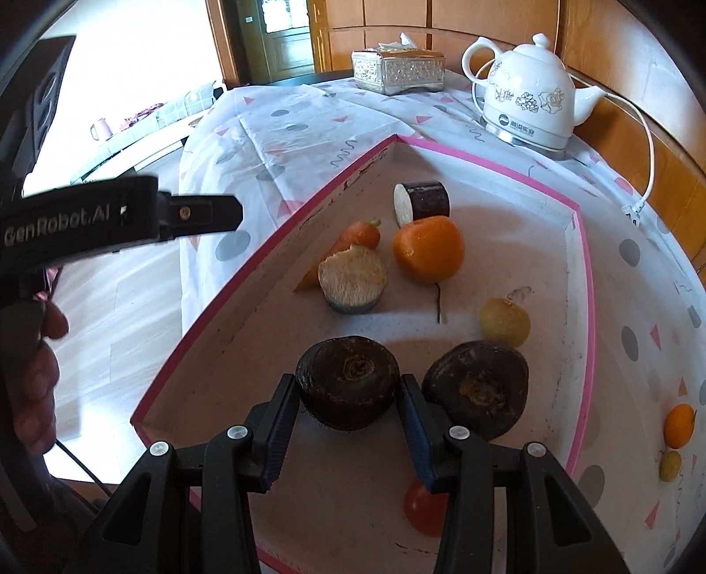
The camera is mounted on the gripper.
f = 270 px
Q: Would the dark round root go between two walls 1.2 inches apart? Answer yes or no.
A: No.
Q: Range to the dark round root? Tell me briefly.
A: The distance from the camera to the dark round root is 4.2 inches.
